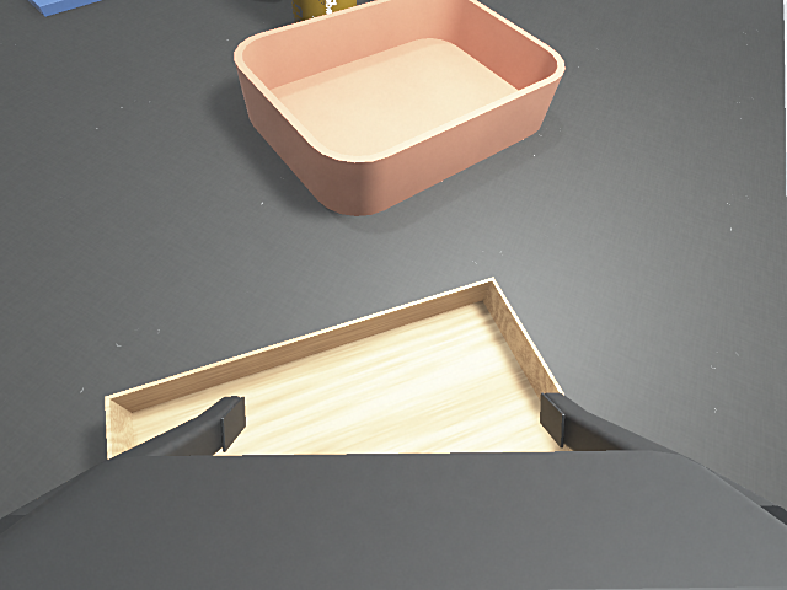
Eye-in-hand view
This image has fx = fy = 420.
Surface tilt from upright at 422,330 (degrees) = 90
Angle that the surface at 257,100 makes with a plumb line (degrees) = 0
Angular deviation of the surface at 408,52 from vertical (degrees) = 90
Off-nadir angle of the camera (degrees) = 32
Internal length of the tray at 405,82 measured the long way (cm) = 23.4
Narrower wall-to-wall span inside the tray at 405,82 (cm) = 16.9
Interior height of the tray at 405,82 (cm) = 4.6
